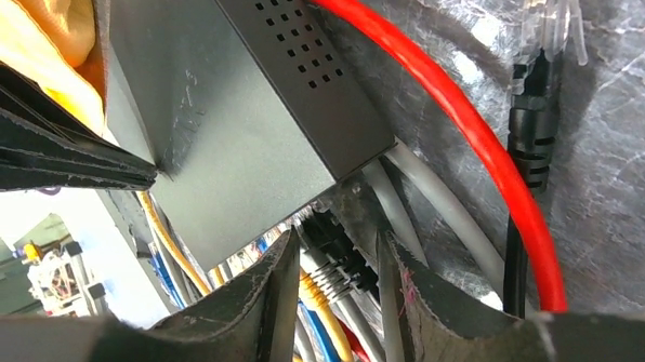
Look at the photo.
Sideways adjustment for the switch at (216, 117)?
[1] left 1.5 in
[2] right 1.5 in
1
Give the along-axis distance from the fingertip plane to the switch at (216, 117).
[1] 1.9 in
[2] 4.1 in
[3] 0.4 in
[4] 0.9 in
4
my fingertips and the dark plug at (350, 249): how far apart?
0.3 in
